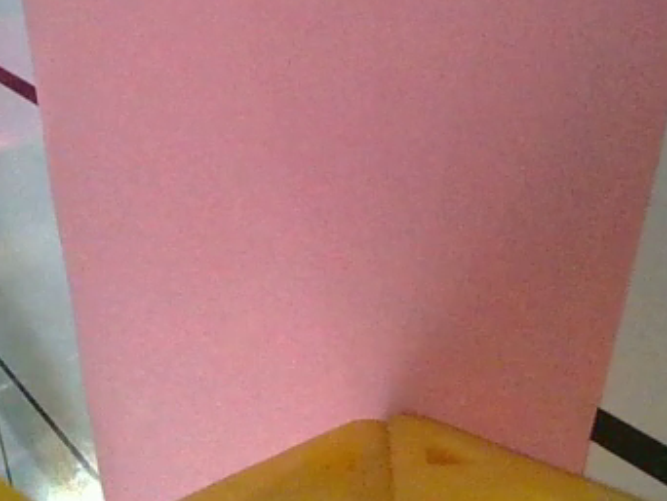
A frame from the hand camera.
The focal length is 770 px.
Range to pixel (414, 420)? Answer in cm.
8.8 cm.
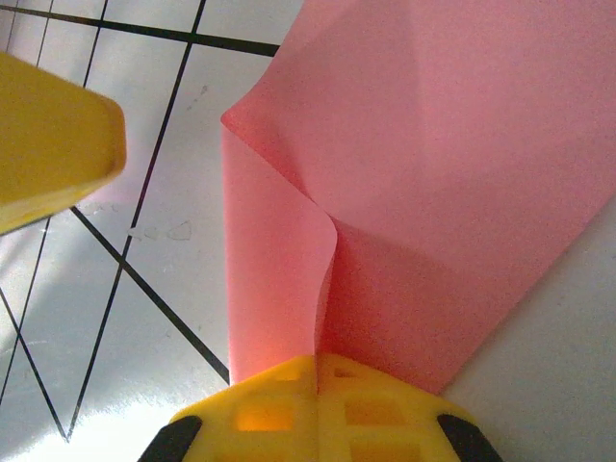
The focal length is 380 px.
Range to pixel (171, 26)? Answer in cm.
16.3 cm.
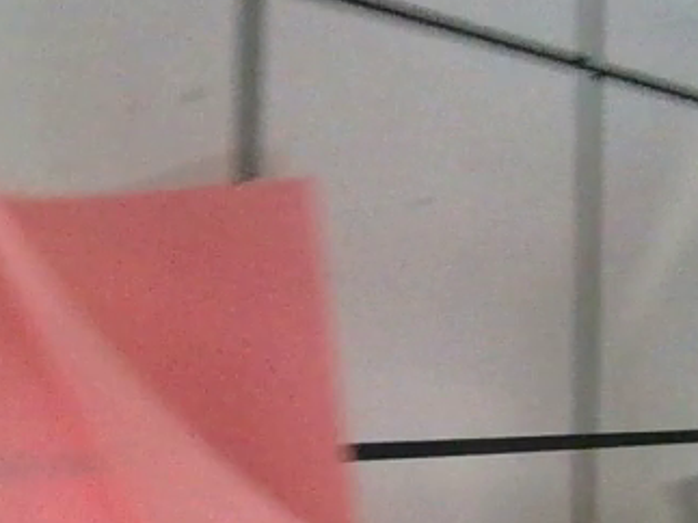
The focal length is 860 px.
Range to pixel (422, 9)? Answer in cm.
20.5 cm.
